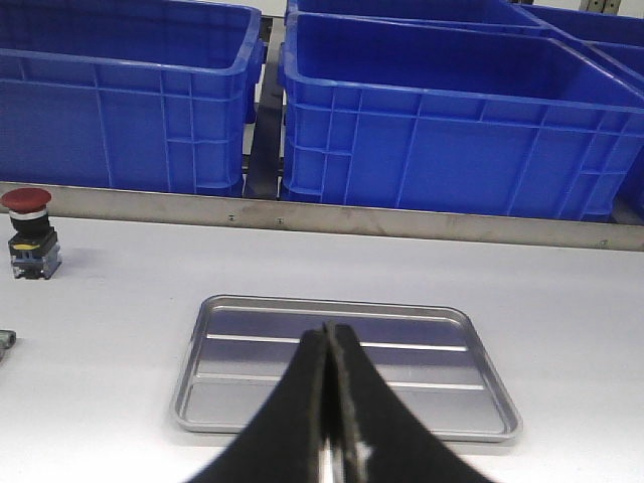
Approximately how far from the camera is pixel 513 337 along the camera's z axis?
0.447m

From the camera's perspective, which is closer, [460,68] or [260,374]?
[260,374]

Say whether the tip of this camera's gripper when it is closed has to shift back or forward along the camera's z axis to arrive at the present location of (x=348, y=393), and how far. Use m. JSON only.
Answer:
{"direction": "back", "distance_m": 0.033}

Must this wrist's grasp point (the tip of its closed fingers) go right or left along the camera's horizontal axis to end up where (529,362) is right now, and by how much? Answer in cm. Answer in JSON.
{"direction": "right", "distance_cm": 17.3}

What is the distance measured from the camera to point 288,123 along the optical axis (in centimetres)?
56.2

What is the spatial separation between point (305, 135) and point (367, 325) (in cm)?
22.4

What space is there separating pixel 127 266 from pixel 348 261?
0.740ft

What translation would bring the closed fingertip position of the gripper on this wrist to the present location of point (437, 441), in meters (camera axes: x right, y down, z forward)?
(0.014, -0.002, -0.046)

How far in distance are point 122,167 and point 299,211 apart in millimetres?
205

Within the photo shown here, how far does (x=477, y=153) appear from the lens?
55.8 cm

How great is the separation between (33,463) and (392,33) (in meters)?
0.720

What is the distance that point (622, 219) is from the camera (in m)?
0.631

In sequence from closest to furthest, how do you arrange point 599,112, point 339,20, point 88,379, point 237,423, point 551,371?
point 237,423 < point 88,379 < point 551,371 < point 599,112 < point 339,20

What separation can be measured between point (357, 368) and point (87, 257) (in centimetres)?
46.9

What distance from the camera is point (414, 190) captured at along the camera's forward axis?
58.6 cm

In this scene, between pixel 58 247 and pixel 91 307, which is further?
pixel 58 247

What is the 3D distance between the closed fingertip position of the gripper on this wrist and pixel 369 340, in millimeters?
309

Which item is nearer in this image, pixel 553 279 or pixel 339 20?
pixel 553 279

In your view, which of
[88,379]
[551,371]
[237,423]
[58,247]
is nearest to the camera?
[237,423]

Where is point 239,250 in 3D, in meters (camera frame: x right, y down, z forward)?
(-0.086, 0.022, 0.538)

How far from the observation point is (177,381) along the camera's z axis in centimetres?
35.4

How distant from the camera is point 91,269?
47.8cm

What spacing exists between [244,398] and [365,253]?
0.828 ft

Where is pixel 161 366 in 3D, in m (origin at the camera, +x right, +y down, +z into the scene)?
(-0.117, 0.102, 0.370)

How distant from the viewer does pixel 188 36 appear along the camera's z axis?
77.3cm

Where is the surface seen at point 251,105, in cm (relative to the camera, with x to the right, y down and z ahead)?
(-10.4, -19.1, 76.0)

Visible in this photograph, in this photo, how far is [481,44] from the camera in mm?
796
